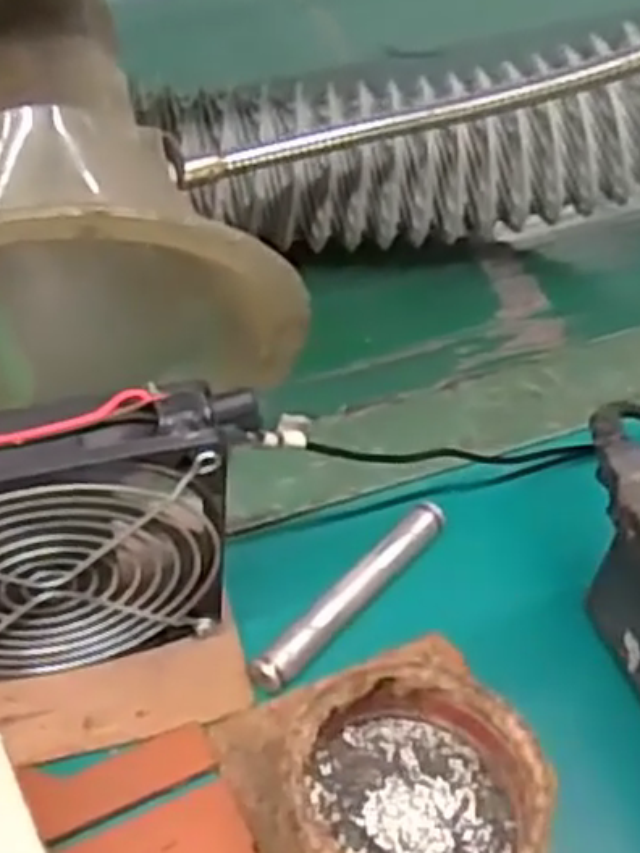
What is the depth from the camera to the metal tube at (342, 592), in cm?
42.0
